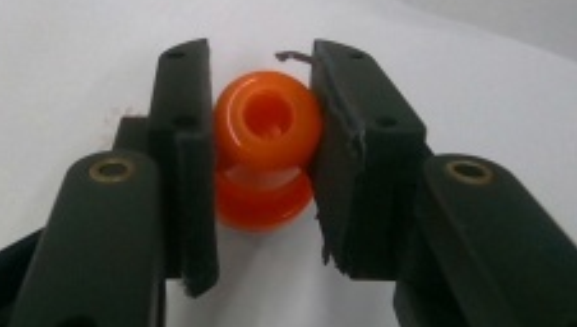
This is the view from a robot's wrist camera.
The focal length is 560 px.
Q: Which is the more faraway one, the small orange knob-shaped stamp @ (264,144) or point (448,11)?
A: point (448,11)
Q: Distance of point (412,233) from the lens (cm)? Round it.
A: about 8 centimeters
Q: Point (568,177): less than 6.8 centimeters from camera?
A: no
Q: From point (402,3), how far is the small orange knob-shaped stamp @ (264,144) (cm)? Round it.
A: about 7 centimeters
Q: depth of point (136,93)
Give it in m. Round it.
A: about 0.12 meters
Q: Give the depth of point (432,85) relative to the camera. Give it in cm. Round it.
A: about 14 centimeters
